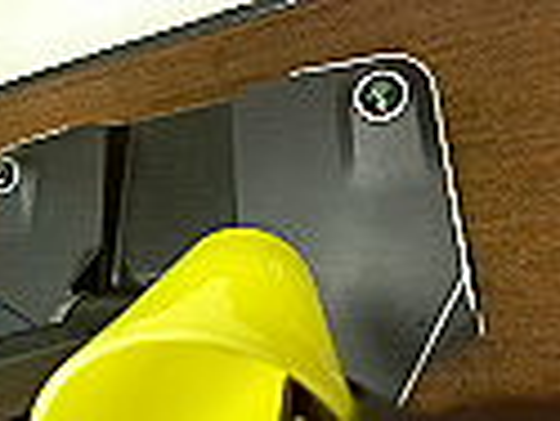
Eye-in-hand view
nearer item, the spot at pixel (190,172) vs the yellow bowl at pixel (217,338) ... The yellow bowl at pixel (217,338)
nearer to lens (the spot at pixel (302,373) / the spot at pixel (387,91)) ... The spot at pixel (302,373)
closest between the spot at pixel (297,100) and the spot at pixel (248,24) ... The spot at pixel (297,100)
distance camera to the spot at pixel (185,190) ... 53.7 cm
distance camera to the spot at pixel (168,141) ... 57.3 cm
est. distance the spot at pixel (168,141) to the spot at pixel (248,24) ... 27.8 cm
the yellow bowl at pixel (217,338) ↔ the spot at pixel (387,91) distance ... 39.8 cm
